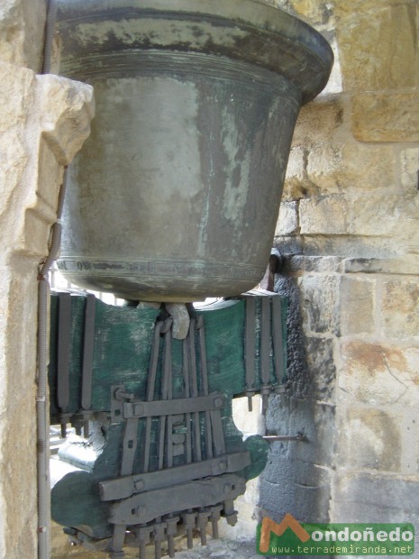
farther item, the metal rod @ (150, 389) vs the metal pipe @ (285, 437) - The metal pipe.
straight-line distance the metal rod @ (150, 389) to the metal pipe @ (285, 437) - 0.81 m.
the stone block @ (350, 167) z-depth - 3.73 m.
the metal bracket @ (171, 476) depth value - 3.19 m.
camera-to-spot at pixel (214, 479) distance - 3.29 m.
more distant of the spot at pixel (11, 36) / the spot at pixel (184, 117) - The spot at pixel (184, 117).
